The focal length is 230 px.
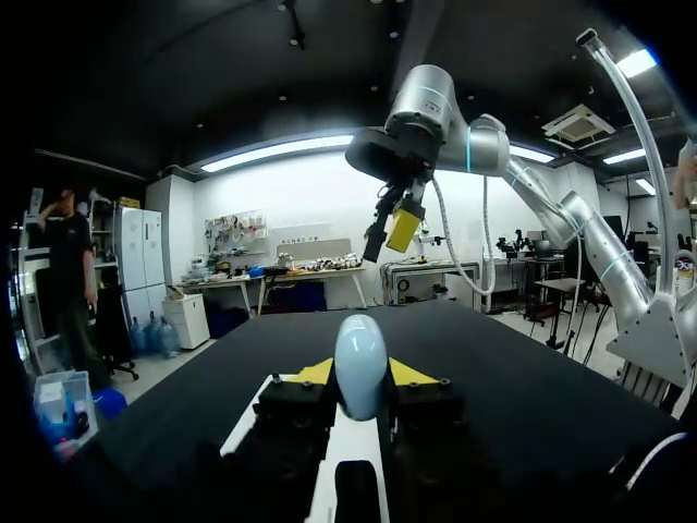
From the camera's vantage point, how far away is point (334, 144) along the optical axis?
270.5 cm

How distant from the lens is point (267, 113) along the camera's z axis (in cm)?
245.4

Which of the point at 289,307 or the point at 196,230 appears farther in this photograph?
the point at 196,230

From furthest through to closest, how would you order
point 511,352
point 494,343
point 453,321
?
point 453,321, point 494,343, point 511,352

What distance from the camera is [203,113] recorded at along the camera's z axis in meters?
2.13

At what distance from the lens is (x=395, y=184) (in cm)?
28.0

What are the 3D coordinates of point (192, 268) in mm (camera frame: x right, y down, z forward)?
(-2652, -89, 2809)

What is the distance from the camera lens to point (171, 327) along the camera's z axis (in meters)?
1.88

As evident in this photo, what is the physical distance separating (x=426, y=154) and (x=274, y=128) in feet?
11.22

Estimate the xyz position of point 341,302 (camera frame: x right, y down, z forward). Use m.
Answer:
(-0.323, 0.389, 3.174)

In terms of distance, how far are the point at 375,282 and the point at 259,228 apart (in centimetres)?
186.4

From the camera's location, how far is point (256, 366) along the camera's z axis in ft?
1.18

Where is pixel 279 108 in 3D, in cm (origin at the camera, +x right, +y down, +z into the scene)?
(-118.7, -231.0, 241.9)

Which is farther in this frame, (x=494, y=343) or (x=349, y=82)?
(x=349, y=82)

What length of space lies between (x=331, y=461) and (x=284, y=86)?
3.42 metres

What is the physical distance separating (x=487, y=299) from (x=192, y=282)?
13.633 ft

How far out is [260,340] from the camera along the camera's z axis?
491 millimetres

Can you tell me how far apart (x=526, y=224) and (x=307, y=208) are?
11.708ft

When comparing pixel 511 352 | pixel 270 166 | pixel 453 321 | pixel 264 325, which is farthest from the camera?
pixel 270 166

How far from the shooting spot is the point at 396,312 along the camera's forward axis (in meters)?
0.67

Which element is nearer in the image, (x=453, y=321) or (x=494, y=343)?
(x=494, y=343)

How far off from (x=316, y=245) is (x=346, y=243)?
0.42 meters

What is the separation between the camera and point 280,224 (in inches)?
122.44
